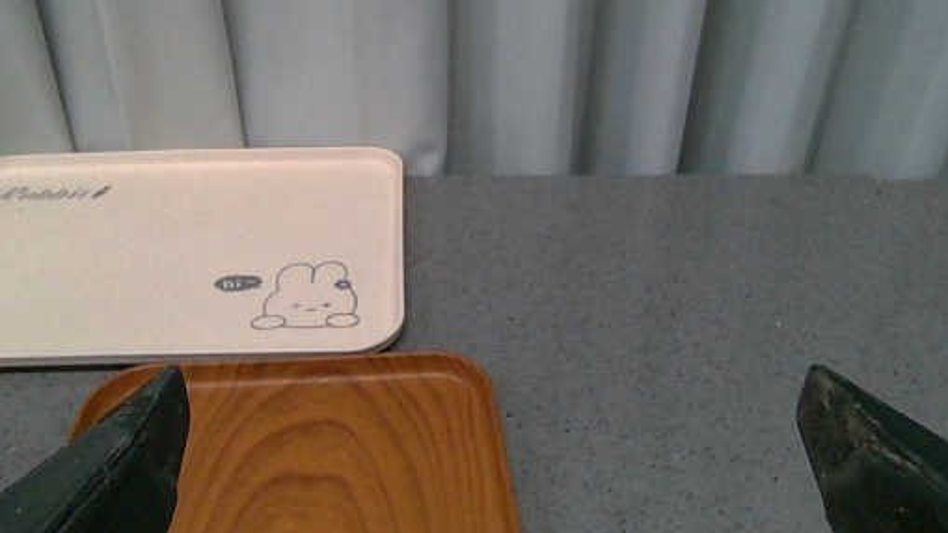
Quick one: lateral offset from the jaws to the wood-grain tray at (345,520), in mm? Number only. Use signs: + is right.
-42
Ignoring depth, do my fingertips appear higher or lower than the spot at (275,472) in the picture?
higher
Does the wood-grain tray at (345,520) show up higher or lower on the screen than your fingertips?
lower
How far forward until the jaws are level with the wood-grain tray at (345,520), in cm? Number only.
15
